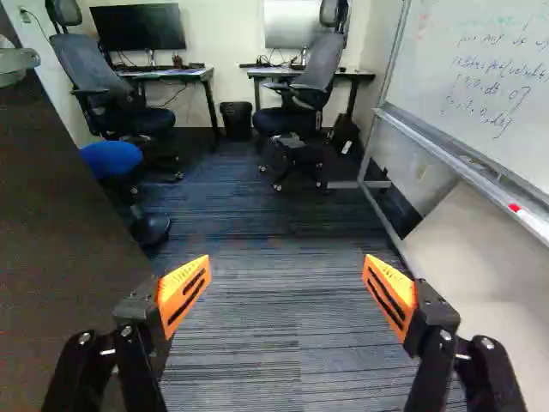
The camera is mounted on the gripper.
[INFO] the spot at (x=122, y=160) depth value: 38.6 in.
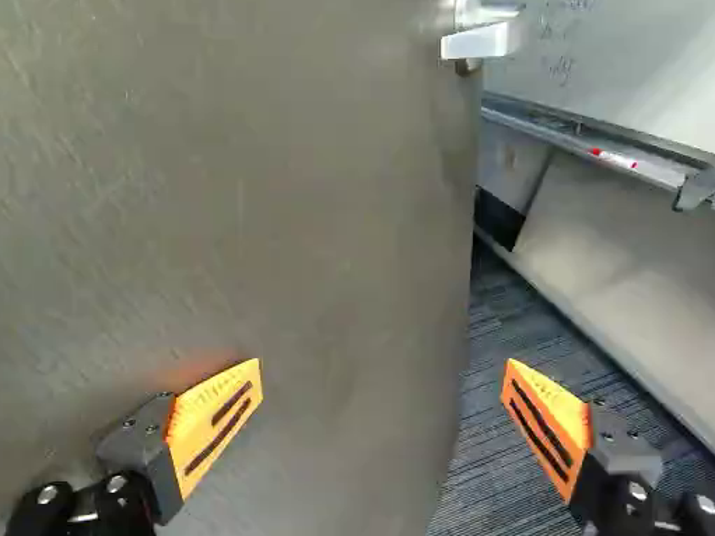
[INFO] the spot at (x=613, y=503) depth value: 3.6 in.
